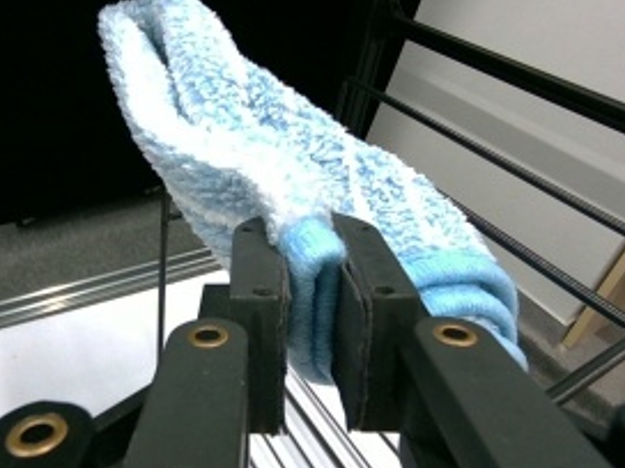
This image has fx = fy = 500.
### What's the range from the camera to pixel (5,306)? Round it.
Close to 119 centimetres.

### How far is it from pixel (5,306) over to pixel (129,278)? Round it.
roughly 32 centimetres

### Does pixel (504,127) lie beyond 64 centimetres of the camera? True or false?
true

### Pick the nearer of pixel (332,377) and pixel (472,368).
Pixel (472,368) is nearer the lens.

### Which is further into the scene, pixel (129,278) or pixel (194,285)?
Pixel (129,278) is deeper.

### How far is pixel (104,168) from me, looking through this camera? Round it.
It's 139 centimetres away.

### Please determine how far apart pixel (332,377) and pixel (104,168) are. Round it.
That's roughly 145 centimetres.

